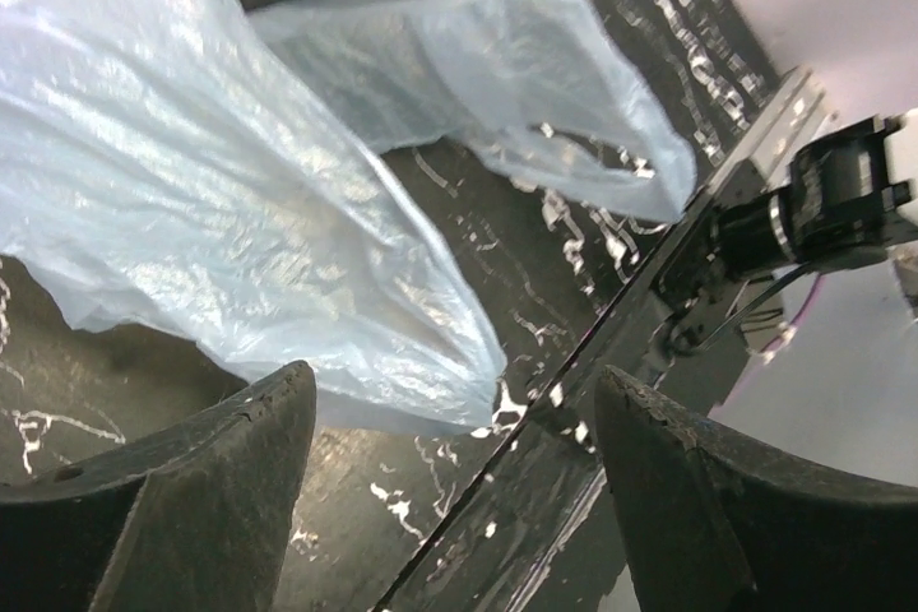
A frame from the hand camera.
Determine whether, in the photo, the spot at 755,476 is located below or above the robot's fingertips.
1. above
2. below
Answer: 2
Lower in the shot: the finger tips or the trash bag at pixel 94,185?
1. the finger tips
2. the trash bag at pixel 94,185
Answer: 1
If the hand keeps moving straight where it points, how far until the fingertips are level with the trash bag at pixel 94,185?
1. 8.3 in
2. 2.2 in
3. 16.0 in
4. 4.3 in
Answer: 2
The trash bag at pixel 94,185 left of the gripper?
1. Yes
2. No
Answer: 1
